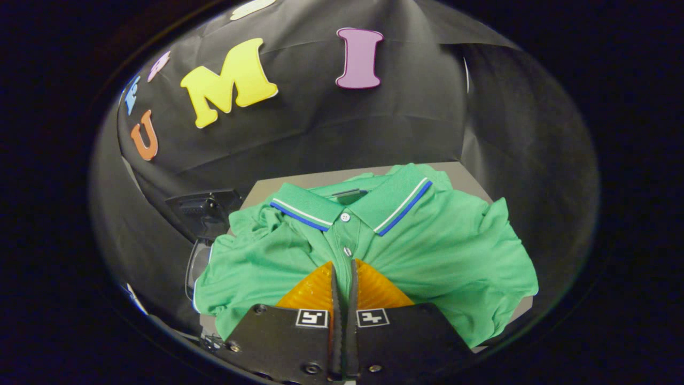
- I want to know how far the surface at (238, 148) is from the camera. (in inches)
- 20.8 inches.
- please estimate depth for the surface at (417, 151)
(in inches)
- 23.8 inches.
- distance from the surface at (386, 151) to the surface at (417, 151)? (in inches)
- 4.9 inches.
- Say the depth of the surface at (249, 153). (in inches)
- 21.7 inches.
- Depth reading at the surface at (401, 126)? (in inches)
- 21.6 inches.
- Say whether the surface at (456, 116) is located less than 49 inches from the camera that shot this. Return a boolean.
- True
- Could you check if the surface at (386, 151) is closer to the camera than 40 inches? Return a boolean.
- True
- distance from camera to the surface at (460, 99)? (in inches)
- 16.8 inches.
